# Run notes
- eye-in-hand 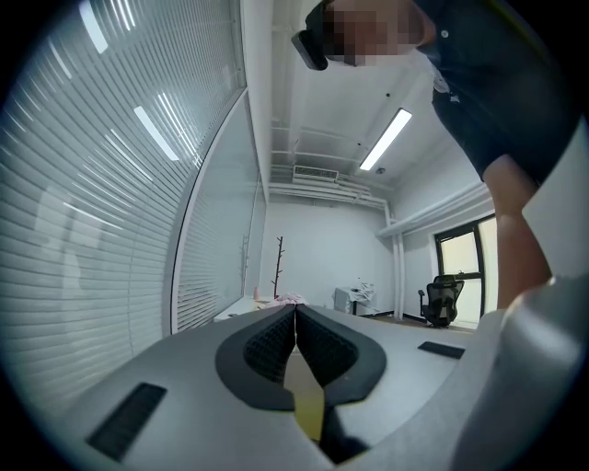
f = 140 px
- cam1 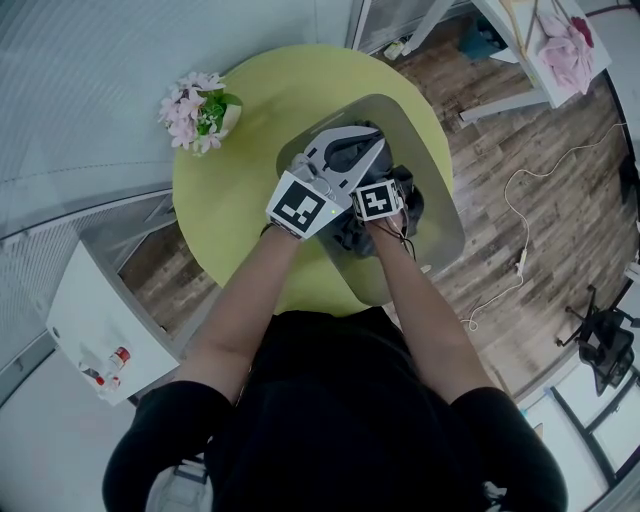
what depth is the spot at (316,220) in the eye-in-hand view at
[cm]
Along the camera's viewing axis, the spot at (316,220) in the eye-in-hand view is 310 centimetres out.
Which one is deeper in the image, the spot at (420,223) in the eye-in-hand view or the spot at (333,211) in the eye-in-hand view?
Between the spot at (333,211) in the eye-in-hand view and the spot at (420,223) in the eye-in-hand view, the greater distance from the camera belongs to the spot at (333,211) in the eye-in-hand view.
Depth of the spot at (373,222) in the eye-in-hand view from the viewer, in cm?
Relative to the camera, the spot at (373,222) in the eye-in-hand view sits at a depth of 325 centimetres.
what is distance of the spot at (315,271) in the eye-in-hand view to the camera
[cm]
The spot at (315,271) in the eye-in-hand view appears at a camera distance of 279 centimetres.
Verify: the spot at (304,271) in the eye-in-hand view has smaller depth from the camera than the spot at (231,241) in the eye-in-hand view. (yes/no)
No.
